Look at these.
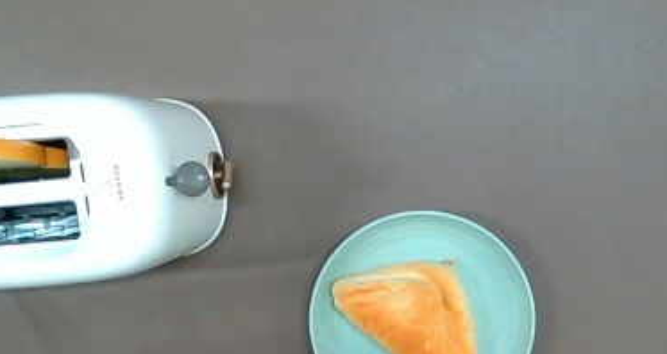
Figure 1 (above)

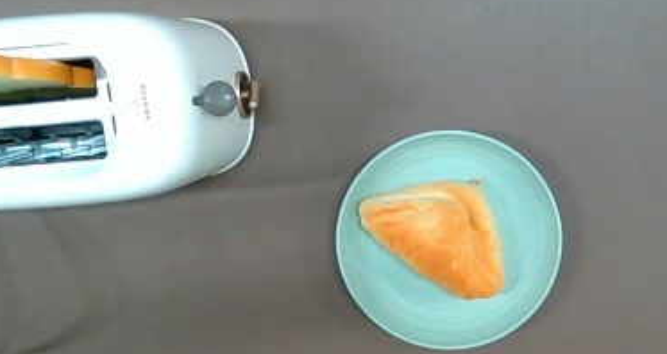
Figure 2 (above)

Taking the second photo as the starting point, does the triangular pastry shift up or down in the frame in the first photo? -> Down
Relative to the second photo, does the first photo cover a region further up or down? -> Up
